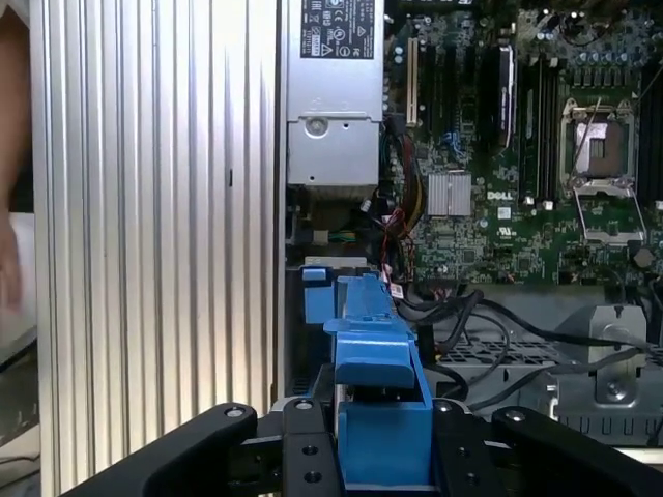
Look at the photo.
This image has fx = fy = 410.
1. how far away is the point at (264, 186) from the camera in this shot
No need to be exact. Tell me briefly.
Depth: 44cm.
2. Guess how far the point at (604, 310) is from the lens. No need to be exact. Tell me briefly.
35cm from the camera.
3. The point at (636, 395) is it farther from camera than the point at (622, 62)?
No.
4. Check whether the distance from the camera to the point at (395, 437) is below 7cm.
No.
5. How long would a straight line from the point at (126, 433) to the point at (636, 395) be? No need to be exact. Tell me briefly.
Straight line: 50cm.
